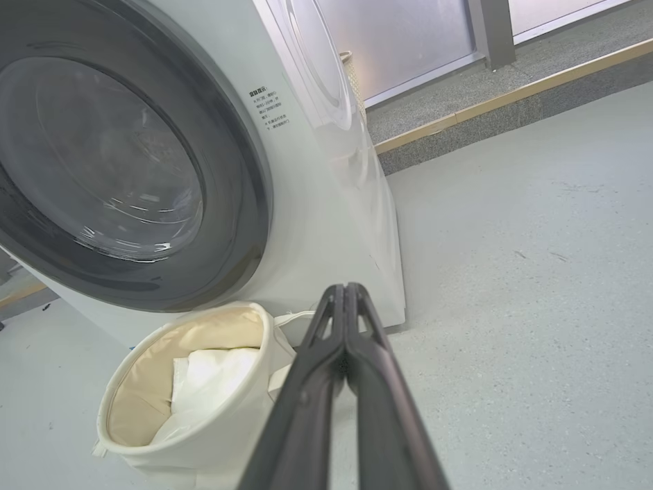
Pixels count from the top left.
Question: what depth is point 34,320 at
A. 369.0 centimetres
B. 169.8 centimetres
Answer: B.

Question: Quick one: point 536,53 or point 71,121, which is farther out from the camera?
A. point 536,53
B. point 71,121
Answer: A.

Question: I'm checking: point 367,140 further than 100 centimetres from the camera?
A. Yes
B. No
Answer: B.

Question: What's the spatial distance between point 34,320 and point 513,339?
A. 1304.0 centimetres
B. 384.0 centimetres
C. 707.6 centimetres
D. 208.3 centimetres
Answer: D.

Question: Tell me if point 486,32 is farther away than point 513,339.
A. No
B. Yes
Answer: B.

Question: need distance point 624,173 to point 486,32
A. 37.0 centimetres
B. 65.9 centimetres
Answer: B.

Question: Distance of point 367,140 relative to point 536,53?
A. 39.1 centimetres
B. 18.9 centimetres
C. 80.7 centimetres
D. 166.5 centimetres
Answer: C.

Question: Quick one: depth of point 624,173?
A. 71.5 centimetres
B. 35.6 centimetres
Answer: A.

